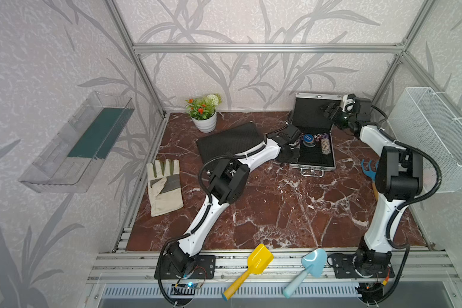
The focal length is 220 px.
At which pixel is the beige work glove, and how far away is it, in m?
(164, 187), 0.928 m
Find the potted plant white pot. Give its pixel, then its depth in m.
(202, 110), 1.023 m
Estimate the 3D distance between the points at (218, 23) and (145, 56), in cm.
38.7
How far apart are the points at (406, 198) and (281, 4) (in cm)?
78.1
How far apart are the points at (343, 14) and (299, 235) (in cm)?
88.0
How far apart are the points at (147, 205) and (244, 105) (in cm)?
68.6
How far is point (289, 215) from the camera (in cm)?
86.3
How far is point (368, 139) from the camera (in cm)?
70.7
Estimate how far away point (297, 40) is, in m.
0.96
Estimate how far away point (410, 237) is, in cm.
81.6
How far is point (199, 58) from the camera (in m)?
1.02
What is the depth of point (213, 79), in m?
1.11
